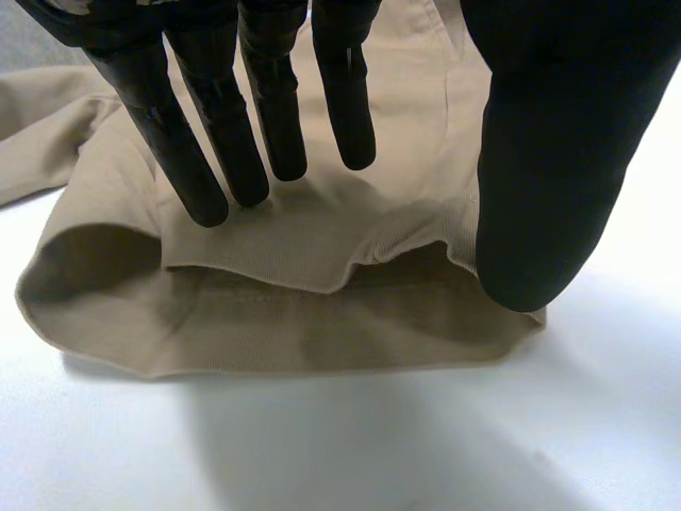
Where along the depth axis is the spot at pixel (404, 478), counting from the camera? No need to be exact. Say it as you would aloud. fourteen centimetres
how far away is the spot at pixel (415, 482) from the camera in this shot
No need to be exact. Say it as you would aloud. fourteen centimetres
